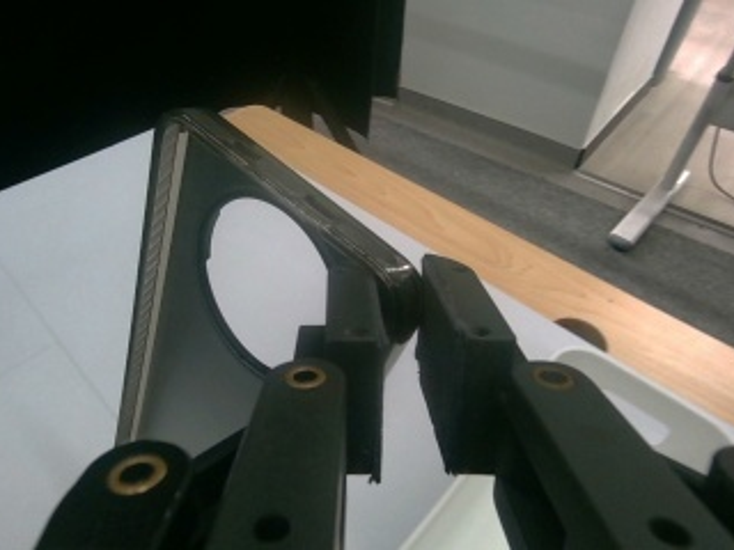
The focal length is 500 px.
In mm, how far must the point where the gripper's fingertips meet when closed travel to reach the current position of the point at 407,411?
266

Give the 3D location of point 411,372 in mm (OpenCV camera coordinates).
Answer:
(34, 75, 385)

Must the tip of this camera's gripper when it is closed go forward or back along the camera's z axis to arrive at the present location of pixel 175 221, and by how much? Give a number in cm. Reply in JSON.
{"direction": "forward", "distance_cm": 3.1}

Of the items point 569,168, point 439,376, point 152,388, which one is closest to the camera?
point 439,376

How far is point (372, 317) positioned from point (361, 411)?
0.051 feet

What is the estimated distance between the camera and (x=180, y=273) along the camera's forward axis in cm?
15.3

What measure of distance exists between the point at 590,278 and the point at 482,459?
0.46m

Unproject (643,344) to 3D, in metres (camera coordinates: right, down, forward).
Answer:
(0.238, 0.060, 0.436)

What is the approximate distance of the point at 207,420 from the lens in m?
0.17

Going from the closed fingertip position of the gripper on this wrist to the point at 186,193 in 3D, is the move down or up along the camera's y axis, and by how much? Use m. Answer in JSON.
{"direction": "up", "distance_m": 0.031}

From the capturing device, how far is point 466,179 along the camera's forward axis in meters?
1.73

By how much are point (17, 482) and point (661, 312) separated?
53.0cm

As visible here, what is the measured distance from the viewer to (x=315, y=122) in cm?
174.8

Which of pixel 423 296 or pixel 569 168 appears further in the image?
pixel 569 168

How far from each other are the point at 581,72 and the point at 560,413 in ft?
5.87

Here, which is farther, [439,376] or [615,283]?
[615,283]

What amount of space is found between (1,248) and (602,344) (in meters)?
0.57

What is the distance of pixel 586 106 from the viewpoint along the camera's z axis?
1647mm

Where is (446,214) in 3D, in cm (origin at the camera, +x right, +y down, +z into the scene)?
(8.8, -6.8, 56.3)

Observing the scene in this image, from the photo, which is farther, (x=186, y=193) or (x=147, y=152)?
(x=147, y=152)

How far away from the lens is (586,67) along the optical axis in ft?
5.17

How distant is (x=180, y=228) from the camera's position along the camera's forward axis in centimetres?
14.4

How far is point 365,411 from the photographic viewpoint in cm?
7.8

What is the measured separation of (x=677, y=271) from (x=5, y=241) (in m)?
1.57

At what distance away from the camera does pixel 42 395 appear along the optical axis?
36.4cm

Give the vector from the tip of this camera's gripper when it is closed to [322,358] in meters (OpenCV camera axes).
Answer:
(-0.012, 0.005, -0.033)

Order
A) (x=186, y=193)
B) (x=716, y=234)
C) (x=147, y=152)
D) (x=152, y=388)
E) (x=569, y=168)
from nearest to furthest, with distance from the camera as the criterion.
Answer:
(x=186, y=193), (x=152, y=388), (x=147, y=152), (x=716, y=234), (x=569, y=168)
